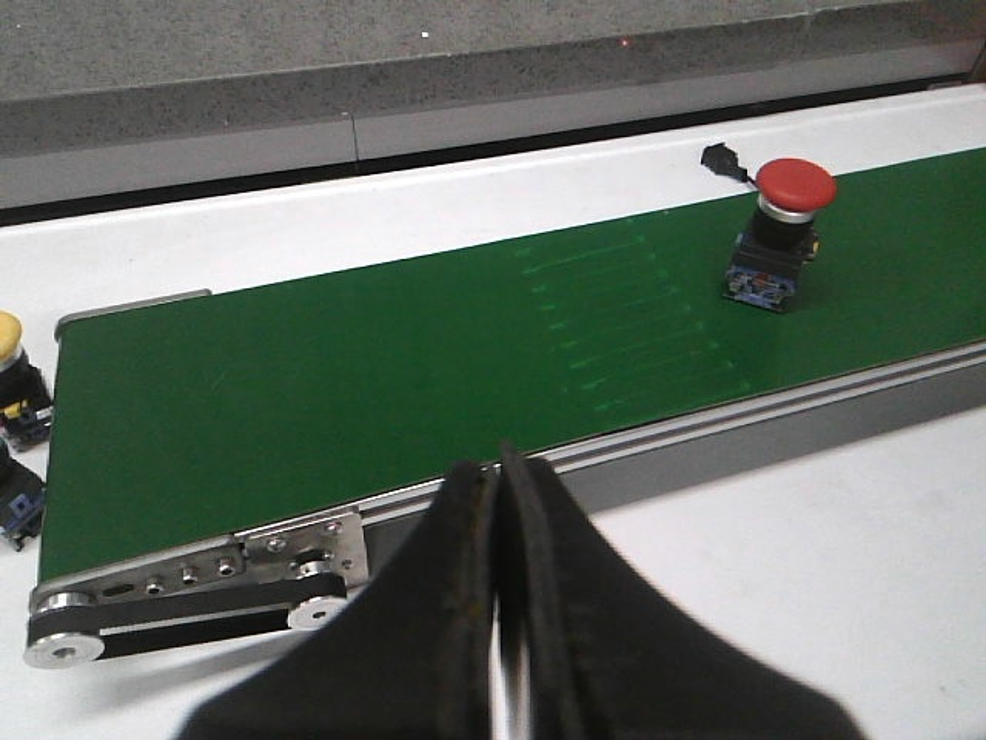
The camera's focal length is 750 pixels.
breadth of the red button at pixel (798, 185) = 0.036 m
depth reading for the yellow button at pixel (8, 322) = 0.391 m
